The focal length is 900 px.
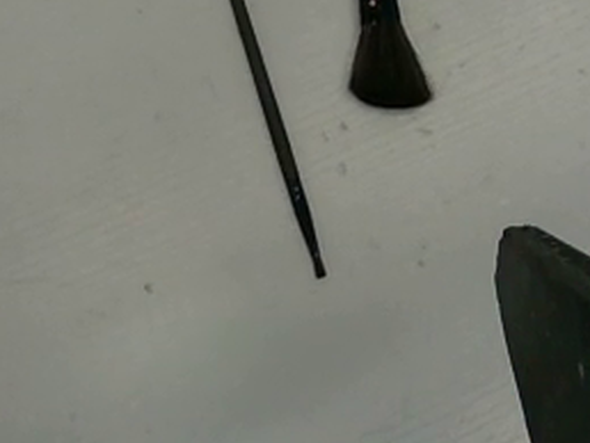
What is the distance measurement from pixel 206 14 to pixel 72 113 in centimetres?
6.4

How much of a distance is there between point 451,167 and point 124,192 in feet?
0.402

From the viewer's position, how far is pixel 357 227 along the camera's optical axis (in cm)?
33.5

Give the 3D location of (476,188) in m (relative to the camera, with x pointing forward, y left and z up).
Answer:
(0.335, -0.067, 0.013)

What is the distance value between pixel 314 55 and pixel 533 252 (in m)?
0.215

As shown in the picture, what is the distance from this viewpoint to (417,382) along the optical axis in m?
0.333

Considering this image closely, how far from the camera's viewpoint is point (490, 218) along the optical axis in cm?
33.4

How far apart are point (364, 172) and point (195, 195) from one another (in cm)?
6.4

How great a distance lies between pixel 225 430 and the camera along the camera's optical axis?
0.333 meters

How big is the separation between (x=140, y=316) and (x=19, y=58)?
0.109 metres

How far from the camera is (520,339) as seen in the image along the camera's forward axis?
0.463 feet

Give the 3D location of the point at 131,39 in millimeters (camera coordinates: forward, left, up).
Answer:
(337, 63, 70)

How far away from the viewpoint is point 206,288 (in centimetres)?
33.4

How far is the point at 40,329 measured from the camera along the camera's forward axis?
33.4 centimetres

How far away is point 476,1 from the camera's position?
13.26 inches

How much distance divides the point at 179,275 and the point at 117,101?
70mm

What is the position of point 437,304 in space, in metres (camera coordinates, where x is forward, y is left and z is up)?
(0.334, -0.052, -0.030)

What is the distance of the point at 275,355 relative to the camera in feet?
1.094
